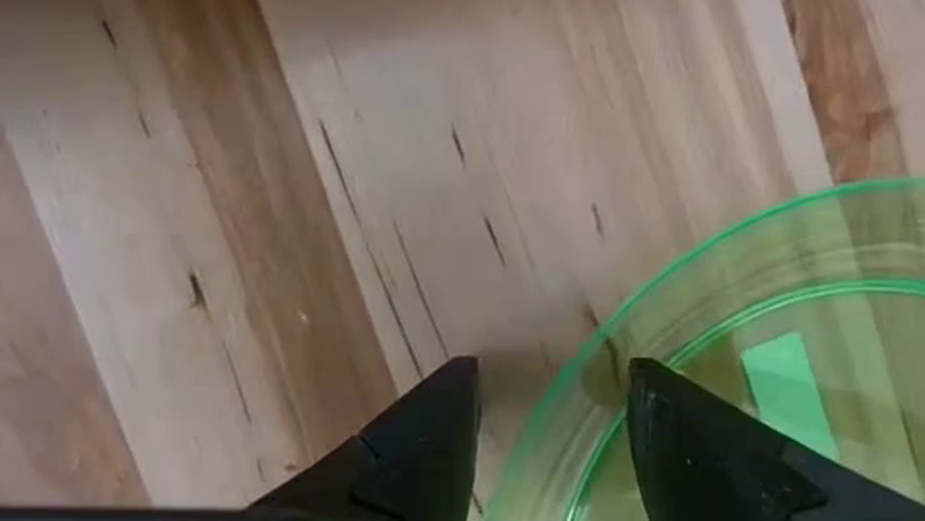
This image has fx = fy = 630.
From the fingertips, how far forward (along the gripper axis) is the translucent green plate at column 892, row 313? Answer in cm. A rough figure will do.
1
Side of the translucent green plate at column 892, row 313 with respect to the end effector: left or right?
right
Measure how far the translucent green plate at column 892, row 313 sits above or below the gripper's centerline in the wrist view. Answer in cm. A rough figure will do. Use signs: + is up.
1
